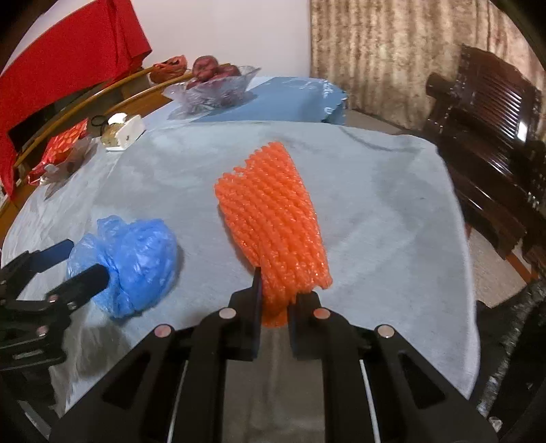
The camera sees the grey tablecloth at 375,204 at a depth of 18.5 cm.
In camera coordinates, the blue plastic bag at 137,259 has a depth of 12.8 cm.
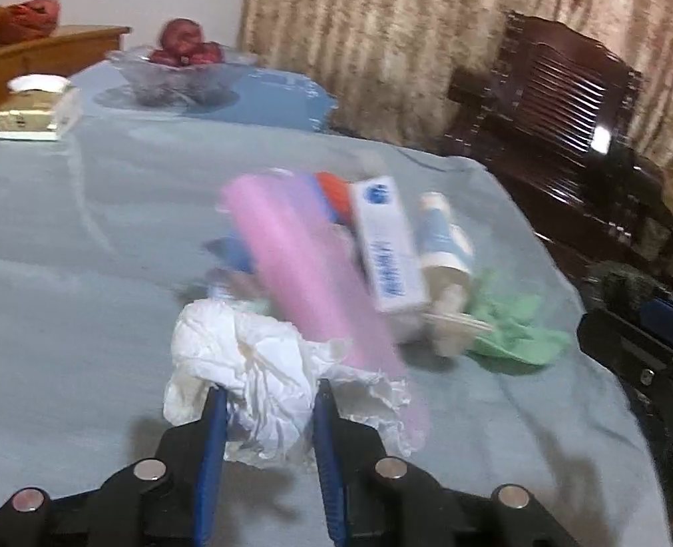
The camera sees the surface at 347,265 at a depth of 22.9 cm.
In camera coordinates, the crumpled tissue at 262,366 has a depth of 11.8 cm.
